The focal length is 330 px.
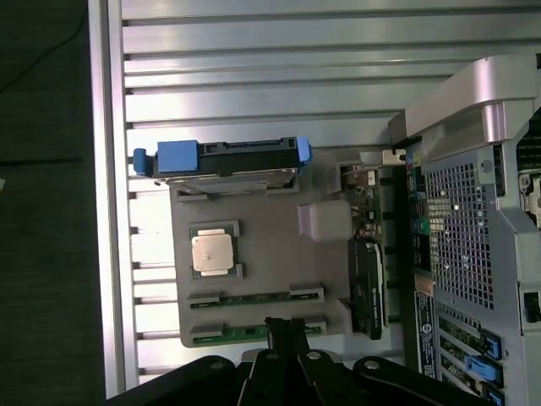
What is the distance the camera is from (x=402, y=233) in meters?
0.370

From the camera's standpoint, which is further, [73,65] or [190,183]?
[73,65]

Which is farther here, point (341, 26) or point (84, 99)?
point (84, 99)

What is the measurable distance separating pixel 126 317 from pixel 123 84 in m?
0.267

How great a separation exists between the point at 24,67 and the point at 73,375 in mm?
1143

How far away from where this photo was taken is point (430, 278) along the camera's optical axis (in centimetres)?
32.9

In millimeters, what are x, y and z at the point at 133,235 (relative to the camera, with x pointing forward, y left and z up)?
(377, 154, -32)

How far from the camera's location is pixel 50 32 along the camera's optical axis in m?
1.229

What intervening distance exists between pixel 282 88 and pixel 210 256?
209 millimetres

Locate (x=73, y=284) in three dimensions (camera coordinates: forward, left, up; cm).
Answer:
(119.1, 70.7, -28.1)

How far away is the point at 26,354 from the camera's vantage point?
3.868ft

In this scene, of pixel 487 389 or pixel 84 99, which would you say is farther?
pixel 84 99

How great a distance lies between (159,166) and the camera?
0.221m

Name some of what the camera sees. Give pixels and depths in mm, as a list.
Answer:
- ram [224, 333]: 357 mm
- case [460, 228]: 276 mm
- dark card [368, 288]: 304 mm
- processor [210, 252]: 357 mm
- holder [270, 254]: 372 mm
- table [253, 85]: 386 mm

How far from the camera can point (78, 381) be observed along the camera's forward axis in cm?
118.1

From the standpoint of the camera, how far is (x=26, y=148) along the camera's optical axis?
120.9 centimetres

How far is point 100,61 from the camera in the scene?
37.8cm

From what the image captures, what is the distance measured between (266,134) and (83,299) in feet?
3.695
